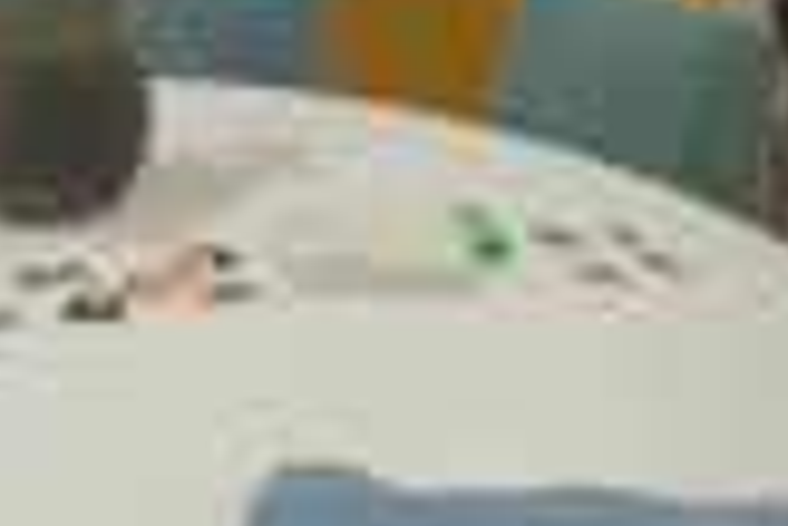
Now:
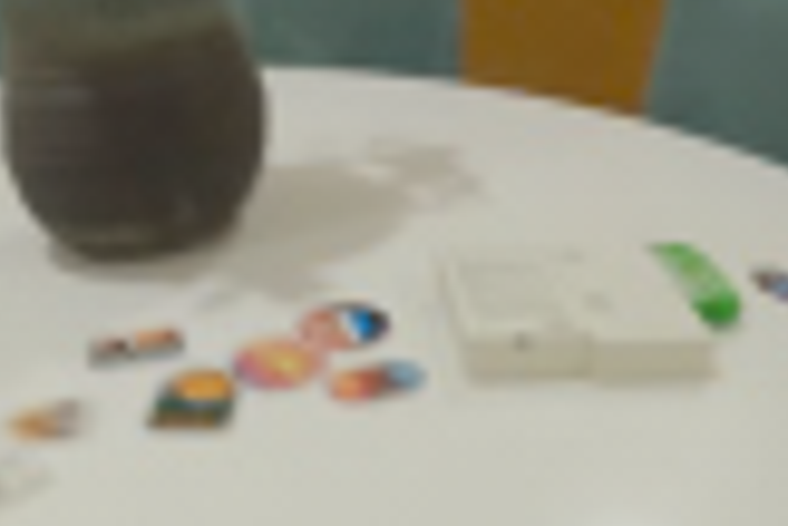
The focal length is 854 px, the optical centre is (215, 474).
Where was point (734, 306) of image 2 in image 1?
[507, 248]
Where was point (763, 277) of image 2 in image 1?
[539, 229]
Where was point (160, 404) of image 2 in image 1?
[70, 308]
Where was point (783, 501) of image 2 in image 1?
[522, 362]
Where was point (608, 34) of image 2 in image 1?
[471, 53]
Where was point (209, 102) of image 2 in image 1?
[110, 98]
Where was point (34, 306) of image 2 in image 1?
out of view
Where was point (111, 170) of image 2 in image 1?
[35, 147]
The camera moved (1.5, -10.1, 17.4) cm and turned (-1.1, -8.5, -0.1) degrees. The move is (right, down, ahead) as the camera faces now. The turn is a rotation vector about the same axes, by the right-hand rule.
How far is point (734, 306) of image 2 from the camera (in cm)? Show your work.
Match in image 1: (507, 248)
Lens distortion: too large to triangulate
Depth ≈ 46.2 cm
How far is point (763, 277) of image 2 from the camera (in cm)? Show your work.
Match in image 1: (539, 229)
Lens distortion: too large to triangulate
Depth ≈ 51.4 cm
